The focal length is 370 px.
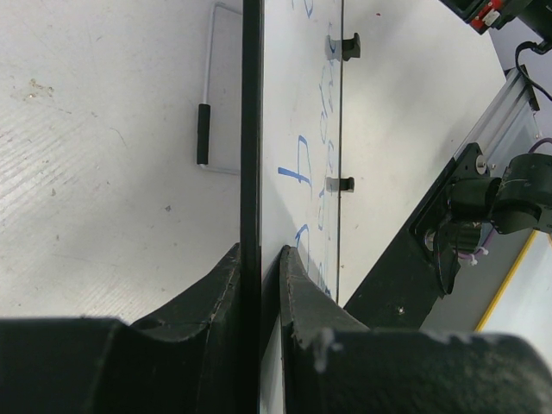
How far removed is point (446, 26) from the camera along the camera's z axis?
0.531 metres

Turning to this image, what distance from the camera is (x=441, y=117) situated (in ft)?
1.731

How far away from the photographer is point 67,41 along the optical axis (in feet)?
0.907

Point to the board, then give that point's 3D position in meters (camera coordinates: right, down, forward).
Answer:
(293, 103), at (0.007, -0.043, 0.155)

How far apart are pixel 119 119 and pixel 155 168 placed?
0.047 metres

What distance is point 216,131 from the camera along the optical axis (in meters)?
0.342

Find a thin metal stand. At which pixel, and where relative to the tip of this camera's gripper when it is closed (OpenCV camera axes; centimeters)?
(204, 105), offset (-5.9, -10.9, 18.5)

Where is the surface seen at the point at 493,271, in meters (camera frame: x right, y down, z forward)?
(0.361, 0.107, 0.613)

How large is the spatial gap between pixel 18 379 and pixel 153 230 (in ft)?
0.961

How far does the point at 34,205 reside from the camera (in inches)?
10.50

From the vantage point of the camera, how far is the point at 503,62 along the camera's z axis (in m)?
0.642

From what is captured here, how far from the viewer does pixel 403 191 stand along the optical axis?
0.486 m

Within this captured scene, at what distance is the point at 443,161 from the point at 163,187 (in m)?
0.402

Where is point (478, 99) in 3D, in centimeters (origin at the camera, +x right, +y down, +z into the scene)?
(31.6, -16.8, 58.1)

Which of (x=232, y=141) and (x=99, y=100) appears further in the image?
(x=232, y=141)

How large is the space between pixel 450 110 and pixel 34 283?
0.543 metres

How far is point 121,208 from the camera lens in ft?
0.979

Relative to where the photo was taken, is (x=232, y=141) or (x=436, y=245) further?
(x=436, y=245)
